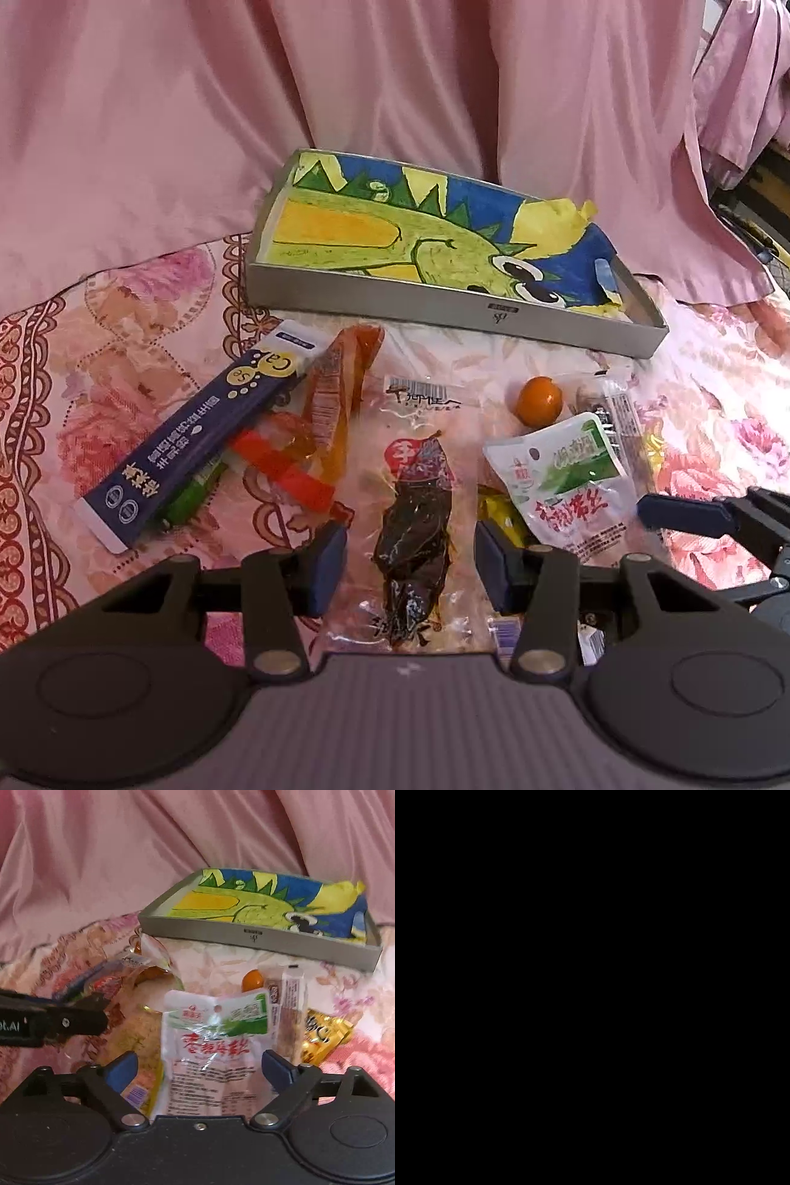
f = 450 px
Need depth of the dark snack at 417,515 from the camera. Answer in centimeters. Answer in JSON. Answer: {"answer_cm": 15.1}
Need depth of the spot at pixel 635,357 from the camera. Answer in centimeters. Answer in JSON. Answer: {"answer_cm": 36.9}
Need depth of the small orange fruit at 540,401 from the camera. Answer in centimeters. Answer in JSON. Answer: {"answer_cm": 28.4}
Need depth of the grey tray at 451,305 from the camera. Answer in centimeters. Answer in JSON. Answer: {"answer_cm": 32.0}
